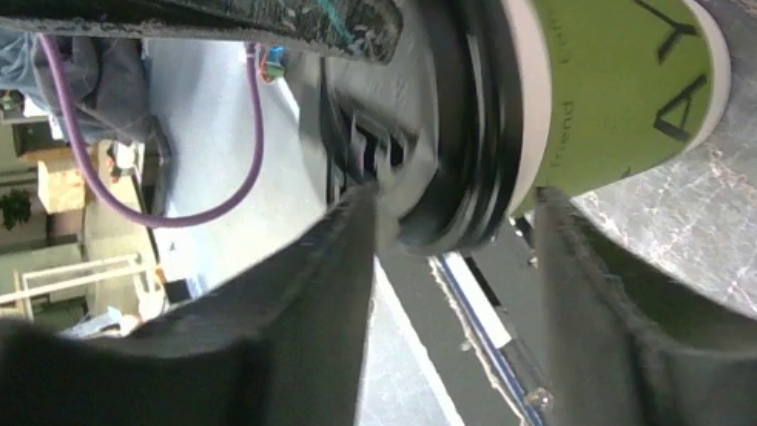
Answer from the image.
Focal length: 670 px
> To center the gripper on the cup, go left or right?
right
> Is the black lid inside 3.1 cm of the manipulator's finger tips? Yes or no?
Yes
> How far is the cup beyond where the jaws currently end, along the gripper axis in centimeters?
2.3
